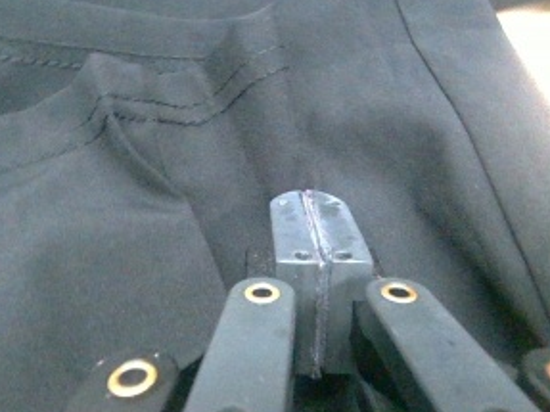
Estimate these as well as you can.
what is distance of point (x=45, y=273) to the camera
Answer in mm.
112 millimetres
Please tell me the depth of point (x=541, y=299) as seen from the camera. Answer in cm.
10.1 centimetres
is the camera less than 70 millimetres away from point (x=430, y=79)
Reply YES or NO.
NO
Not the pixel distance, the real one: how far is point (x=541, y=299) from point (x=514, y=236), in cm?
1.7 centimetres
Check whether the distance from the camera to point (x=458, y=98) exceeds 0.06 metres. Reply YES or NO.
YES
